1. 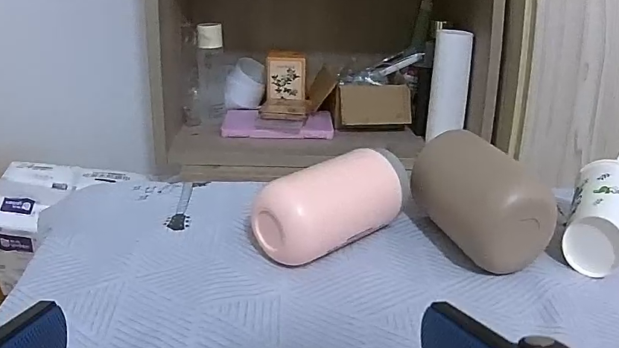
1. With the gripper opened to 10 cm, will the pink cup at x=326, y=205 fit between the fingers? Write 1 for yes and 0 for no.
1
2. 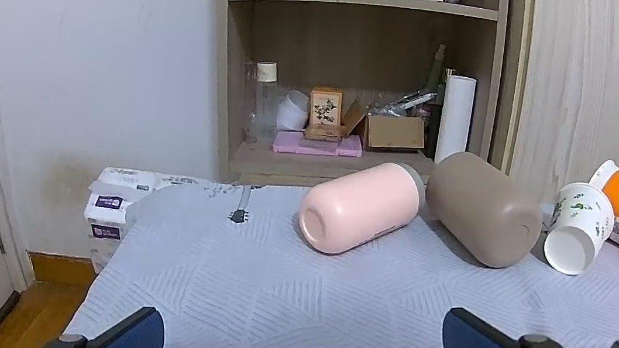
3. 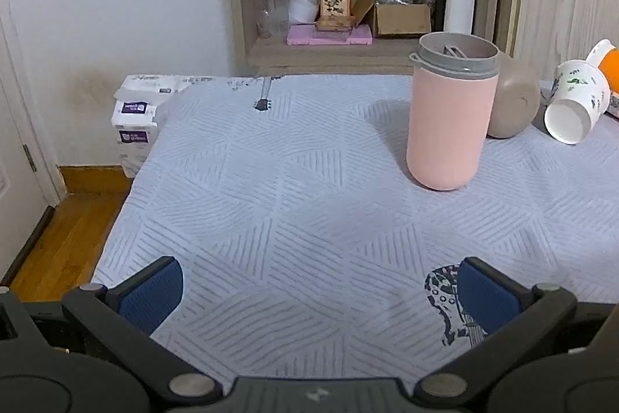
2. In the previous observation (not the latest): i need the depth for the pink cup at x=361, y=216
~36.0 cm.
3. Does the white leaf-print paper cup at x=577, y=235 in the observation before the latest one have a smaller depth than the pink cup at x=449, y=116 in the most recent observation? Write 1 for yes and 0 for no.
0
